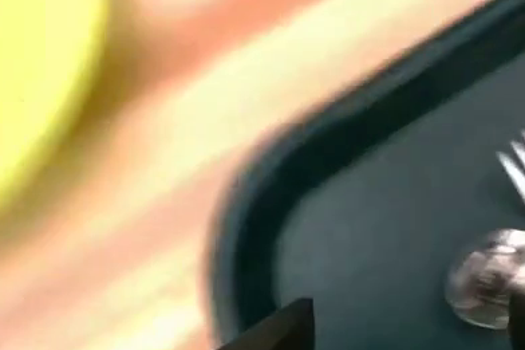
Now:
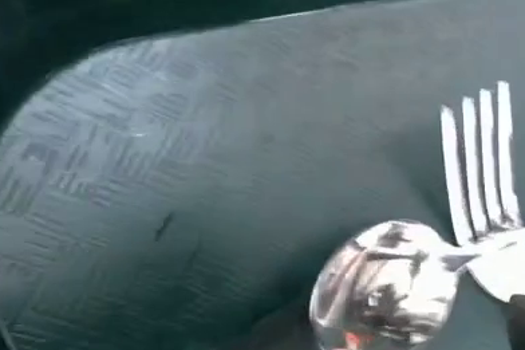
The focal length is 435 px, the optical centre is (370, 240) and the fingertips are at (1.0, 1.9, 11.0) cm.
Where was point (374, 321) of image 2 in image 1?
[489, 292]
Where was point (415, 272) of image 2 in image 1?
[519, 262]
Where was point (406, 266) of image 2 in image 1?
[511, 259]
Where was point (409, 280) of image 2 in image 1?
[516, 267]
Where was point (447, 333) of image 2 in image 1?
out of view
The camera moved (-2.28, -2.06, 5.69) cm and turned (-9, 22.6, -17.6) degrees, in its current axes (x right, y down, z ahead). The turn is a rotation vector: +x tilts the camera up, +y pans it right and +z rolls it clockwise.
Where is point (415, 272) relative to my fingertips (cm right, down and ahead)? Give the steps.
Match in image 1: (519, 262)
Lens distortion: small
Corrected for the turn = (519, 262) rotated by (9, -22.6, 17.6) degrees = (342, 210)
Parallax in x = 342 − 415 = -73 px
Pixels from centre = 342 − 370 = -28 px
Depth = (focal length × move right − pixels from centre × move ahead) ÷ parallax = (435 × (-2.28) − (-28) × 5.69) ÷ (-73) = (-991.8 − (-159.32)) ÷ (-73) = -832.48 ÷ (-73) = 11.4 cm
Right of the camera = (x − centre x) × depth ÷ focal length = (415 − 370) × 11.4 ÷ 435 = 1.2 cm
Down from the camera = (y − centre y) × depth ÷ focal length = (272 − 240) × 11.4 ÷ 435 = 0.8 cm
Offset = (right, down, depth) − fingertips = (1.2, 0.8, 11.4) − (1.0, 1.9, 11.0) = (0.2, -1.1, 0.4) cm
Between the fingers? maybe
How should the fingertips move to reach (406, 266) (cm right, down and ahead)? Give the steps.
Match in image 1: (511, 259)
Lens distortion: small
Corrected for the turn = (511, 259) rotated by (9, -22.6, 17.6) degrees = (336, 206)
Parallax in x = 336 − 406 = -70 px
Pixels from centre = 336 − 370 = -34 px
Depth = (focal length × move right − pixels from centre × move ahead) ÷ parallax = (435 × (-2.28) − (-34) × 5.69) ÷ (-70) = (-991.8 − (-193.46)) ÷ (-70) = -798.34 ÷ (-70) = 11.4 cm
Right of the camera = (x − centre x) × depth ÷ focal length = (406 − 370) × 11.4 ÷ 435 = 0.9 cm
Down from the camera = (y − centre y) × depth ÷ focal length = (266 − 240) × 11.4 ÷ 435 = 0.7 cm
Offset = (right, down, depth) − fingertips = (0.9, 0.7, 11.4) − (1.0, 1.9, 11.0) = (-0.1, -1.2, 0.4) cm
Between the fingers? maybe
